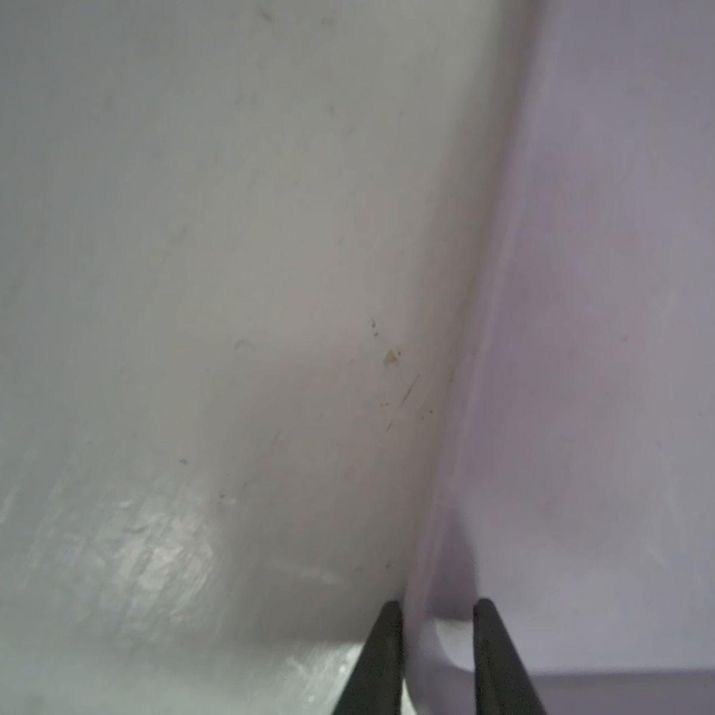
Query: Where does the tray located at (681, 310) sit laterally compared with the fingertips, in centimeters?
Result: right by 7 cm
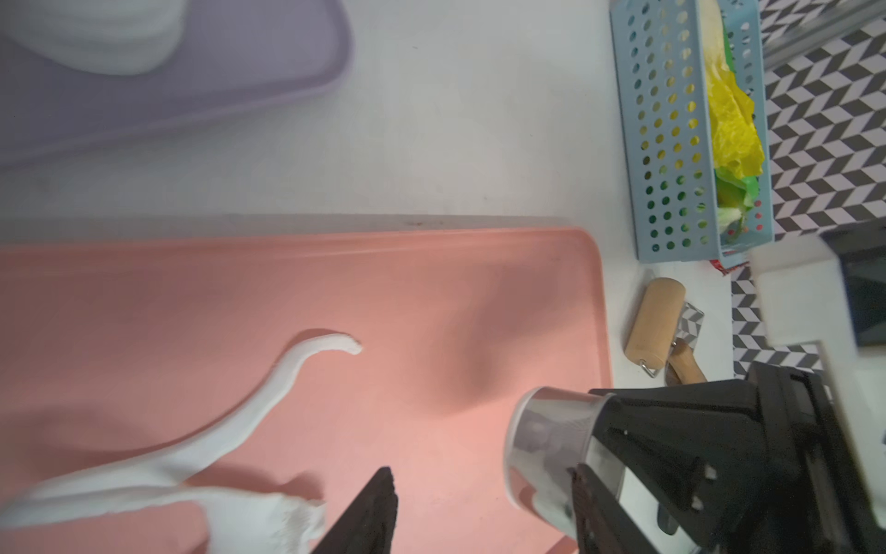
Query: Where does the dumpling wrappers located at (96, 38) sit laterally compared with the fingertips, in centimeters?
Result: left by 14 cm
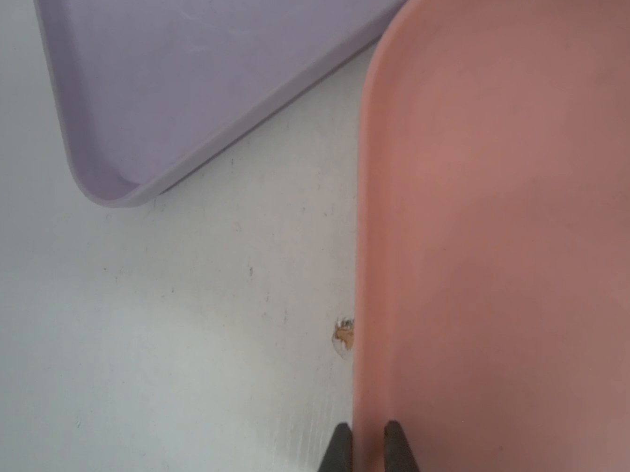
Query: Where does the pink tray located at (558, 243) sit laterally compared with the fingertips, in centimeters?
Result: right by 6 cm
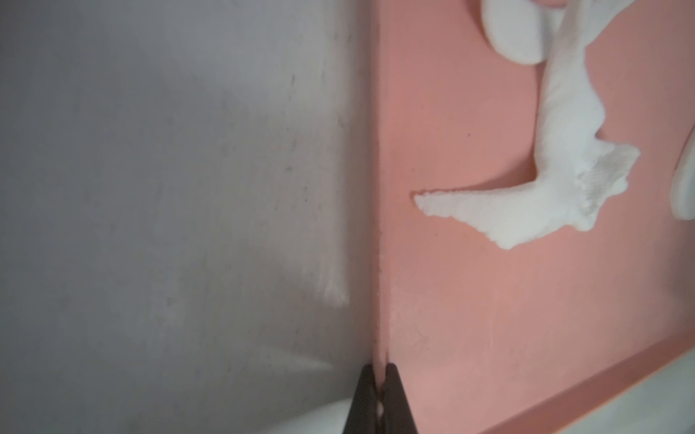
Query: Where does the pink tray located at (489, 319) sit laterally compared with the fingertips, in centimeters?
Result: right by 6 cm
